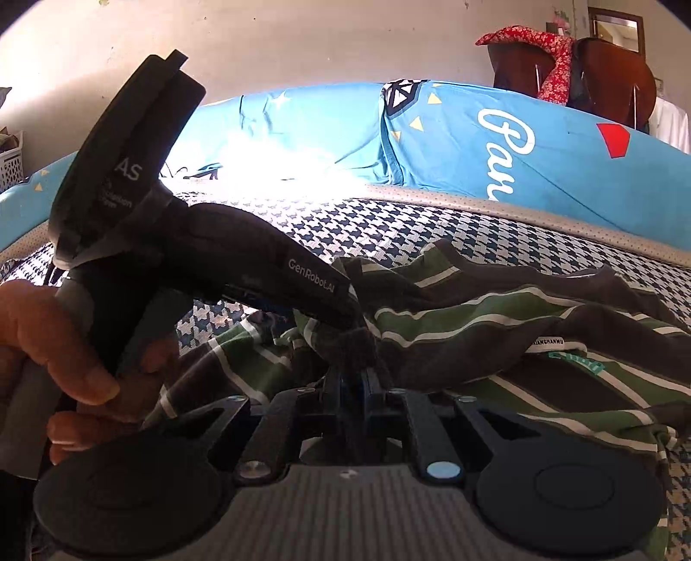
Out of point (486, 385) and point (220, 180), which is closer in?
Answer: Point (486, 385).
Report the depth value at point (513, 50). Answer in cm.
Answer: I'd say 87.7cm.
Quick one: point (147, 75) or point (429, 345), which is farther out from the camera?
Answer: Point (429, 345) is further away.
